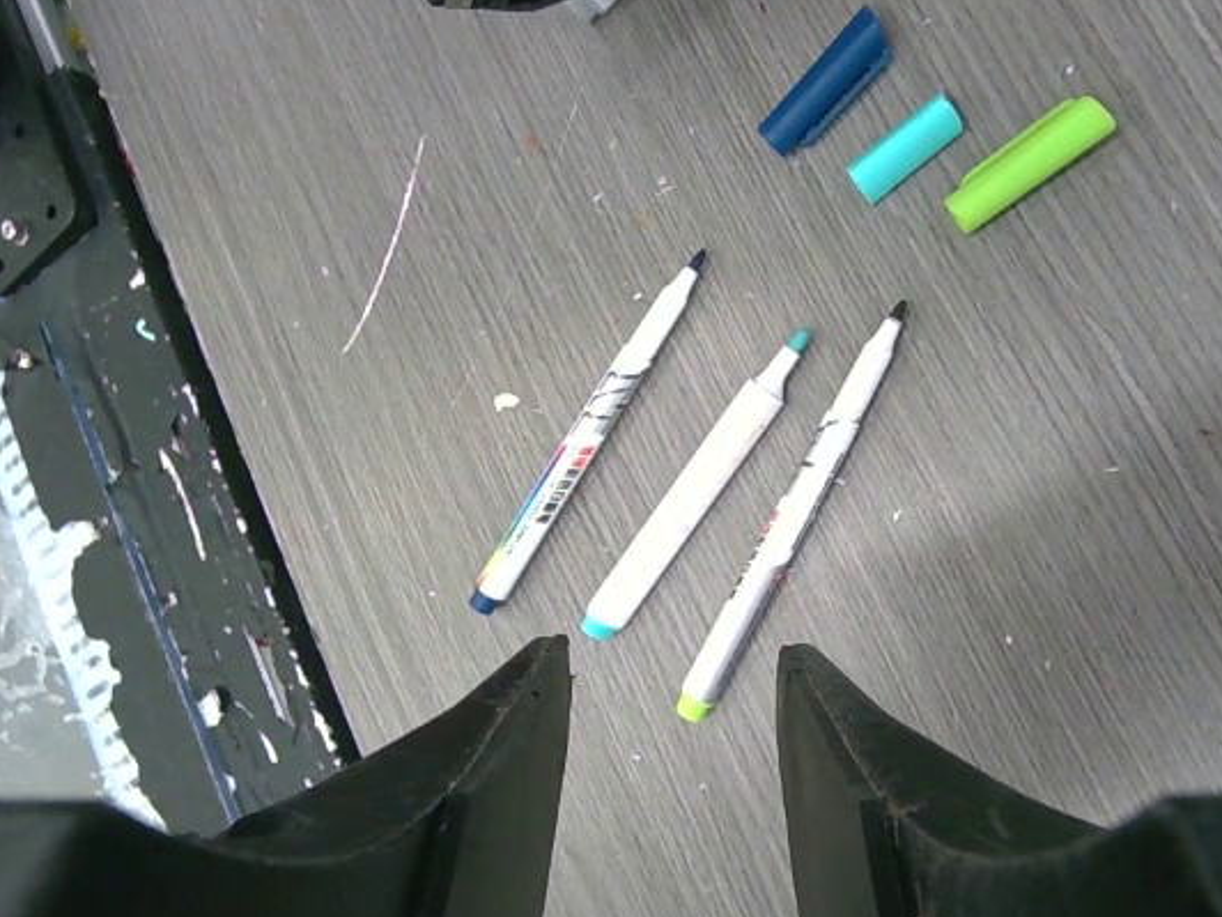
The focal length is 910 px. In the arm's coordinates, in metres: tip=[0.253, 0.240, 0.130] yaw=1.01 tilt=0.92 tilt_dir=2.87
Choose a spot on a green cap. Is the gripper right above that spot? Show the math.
Green cap: pixel (1076, 127)
Spot straight below the gripper: (824, 611)
Gap right in the image ≈ 0.067 m
Gap up in the image ≈ 0.121 m
Image right, in the arm's axes = (cos(yaw), sin(yaw)) = (cos(1.01), sin(1.01)) = (0.532, 0.847)
Image up, in the arm's axes = (-sin(yaw), cos(yaw)) = (-0.847, 0.532)
Move = gap right × image right + gap up × image up = 0.067 × (0.532, 0.847) + 0.121 × (-0.847, 0.532) = (-0.067, 0.121) m
New position = tip + move = (0.253, 0.240) + (-0.067, 0.121) = (0.186, 0.361) m
Distance to move = √((-0.067)² + 0.121²) = 0.138 m
Lined up (within 0.02 m)? 0.138 ≥ 0.02, so no
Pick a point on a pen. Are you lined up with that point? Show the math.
Pen: pixel (795, 513)
Spot straight below the gripper: (824, 611)
Gap right in the image ≈ -0.006 m
Gap up in the image ≈ 0.028 m
Image right, in the arm's axes = (cos(yaw), sin(yaw)) = (cos(1.01), sin(1.01)) = (0.532, 0.847)
Image up, in the arm's axes = (-sin(yaw), cos(yaw)) = (-0.847, 0.532)
Move = gap right × image right + gap up × image up = -0.006 × (0.532, 0.847) + 0.028 × (-0.847, 0.532) = (-0.027, 0.010) m
New position = tip + move = (0.253, 0.240) + (-0.027, 0.010) = (0.226, 0.250) m
Distance to move = √((-0.027)² + 0.010²) = 0.029 m
Lined up (within 0.02 m)? 0.029 ≥ 0.02, so no
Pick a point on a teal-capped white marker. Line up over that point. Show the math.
Teal-capped white marker: pixel (754, 405)
Spot straight below the gripper: (824, 611)
Gap right in the image ≈ -0.018 m
Gap up in the image ≈ 0.059 m
Image right, in the arm's axes = (cos(yaw), sin(yaw)) = (cos(1.01), sin(1.01)) = (0.532, 0.847)
Image up, in the arm's axes = (-sin(yaw), cos(yaw)) = (-0.847, 0.532)
Move = gap right × image right + gap up × image up = -0.018 × (0.532, 0.847) + 0.059 × (-0.847, 0.532) = (-0.060, 0.016) m
New position = tip + move = (0.253, 0.240) + (-0.060, 0.016) = (0.193, 0.256) m
Distance to move = √((-0.060)² + 0.016²) = 0.062 m
Already lined up (within 0.02 m)? 0.062 ≥ 0.02, so no
